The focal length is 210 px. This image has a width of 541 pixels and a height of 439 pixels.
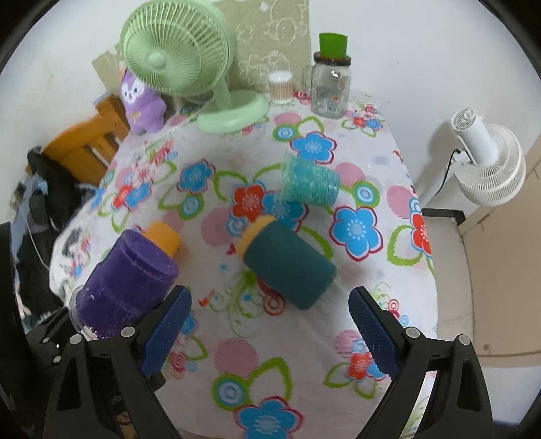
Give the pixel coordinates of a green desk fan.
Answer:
(179, 57)

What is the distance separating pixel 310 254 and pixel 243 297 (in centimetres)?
10.7

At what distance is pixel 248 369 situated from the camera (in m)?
0.219

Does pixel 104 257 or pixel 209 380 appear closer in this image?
pixel 209 380

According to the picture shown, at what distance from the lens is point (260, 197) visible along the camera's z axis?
0.320 meters

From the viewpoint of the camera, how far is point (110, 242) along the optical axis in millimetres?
328

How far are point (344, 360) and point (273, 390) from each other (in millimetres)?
96

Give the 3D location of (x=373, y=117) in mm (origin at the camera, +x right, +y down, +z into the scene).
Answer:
(238, -261, 380)

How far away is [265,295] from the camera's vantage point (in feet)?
0.844

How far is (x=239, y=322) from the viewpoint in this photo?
0.246m

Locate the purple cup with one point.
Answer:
[125,284]

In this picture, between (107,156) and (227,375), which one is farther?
(107,156)

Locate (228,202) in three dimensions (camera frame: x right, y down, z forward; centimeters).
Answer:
(-6.5, -4.5, 32.4)

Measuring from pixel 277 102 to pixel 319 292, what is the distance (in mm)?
432

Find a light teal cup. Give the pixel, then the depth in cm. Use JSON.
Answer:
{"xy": [310, 184], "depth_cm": 25.6}

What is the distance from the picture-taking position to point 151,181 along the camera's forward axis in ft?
1.232

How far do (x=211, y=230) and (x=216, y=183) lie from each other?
0.089 metres

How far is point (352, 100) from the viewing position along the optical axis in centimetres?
41.4

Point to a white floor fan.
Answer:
[486, 162]

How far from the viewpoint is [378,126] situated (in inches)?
14.41

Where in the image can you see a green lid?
(333, 47)

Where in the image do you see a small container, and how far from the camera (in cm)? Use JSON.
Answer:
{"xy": [280, 88], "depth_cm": 38.5}

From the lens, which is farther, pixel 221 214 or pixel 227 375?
pixel 221 214
